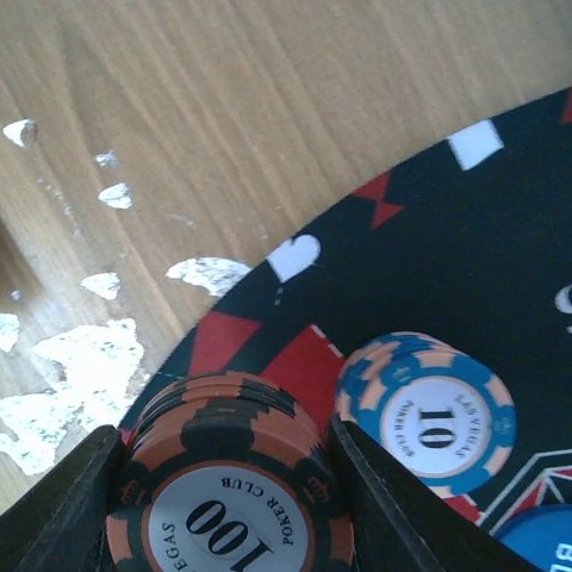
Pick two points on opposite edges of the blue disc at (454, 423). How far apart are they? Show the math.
Actual size ≈ 4.0 cm
Edge pixels: (388, 366), (501, 465)
Apparent size = √((501 − 388)² + (465 − 366)²) = 150 px
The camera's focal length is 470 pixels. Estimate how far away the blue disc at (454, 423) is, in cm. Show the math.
Depth = focal length × actual size / apparent size = 470 × 4.0 / 150 = 12.5 cm
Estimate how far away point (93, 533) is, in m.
0.078
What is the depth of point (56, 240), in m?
0.143
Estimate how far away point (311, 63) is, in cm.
13.0
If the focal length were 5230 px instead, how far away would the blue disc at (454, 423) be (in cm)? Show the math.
Depth = focal length × actual size / apparent size = 5230 × 4.0 / 150 = 139.5 cm
